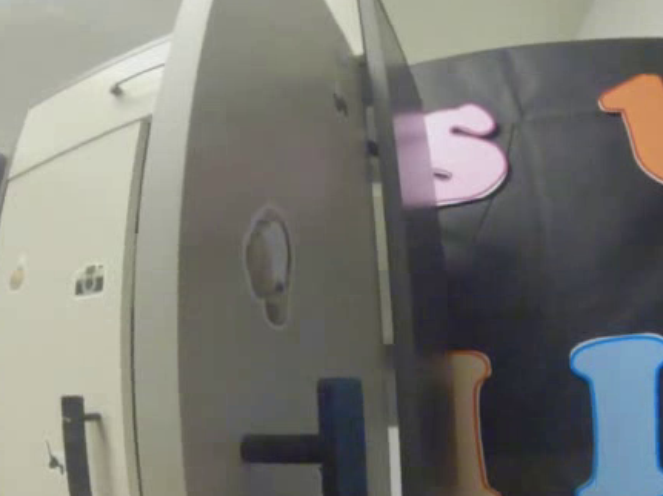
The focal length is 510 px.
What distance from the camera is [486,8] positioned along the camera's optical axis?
5.468 feet

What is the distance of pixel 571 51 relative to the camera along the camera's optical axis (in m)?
0.75

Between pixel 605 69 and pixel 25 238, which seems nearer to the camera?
pixel 25 238

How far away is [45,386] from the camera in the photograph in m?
0.41

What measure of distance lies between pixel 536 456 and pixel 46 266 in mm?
658

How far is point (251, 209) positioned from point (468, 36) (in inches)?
79.02

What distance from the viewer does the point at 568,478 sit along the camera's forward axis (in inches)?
20.45

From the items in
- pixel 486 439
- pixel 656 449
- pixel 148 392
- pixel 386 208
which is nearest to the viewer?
pixel 148 392

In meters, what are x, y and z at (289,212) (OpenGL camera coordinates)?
(-0.017, 0.017, -0.203)

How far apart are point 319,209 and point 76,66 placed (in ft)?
5.96

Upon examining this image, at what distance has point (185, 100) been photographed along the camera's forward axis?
14.1cm

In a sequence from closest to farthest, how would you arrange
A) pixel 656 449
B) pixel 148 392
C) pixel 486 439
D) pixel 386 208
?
pixel 148 392 < pixel 386 208 < pixel 656 449 < pixel 486 439

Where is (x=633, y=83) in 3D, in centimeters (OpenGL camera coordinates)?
(47.1, 34.2, -65.8)

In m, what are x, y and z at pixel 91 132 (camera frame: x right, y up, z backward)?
(-0.279, 0.172, -0.524)

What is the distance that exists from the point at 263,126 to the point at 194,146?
60 mm

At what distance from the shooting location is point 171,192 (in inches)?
5.05

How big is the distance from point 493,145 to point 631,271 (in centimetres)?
30.7

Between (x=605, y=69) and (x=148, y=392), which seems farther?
(x=605, y=69)

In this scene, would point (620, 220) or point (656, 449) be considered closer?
point (656, 449)

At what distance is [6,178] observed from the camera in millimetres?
575

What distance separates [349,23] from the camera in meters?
0.43

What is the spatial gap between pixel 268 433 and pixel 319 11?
0.32 meters

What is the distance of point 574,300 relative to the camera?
0.60m
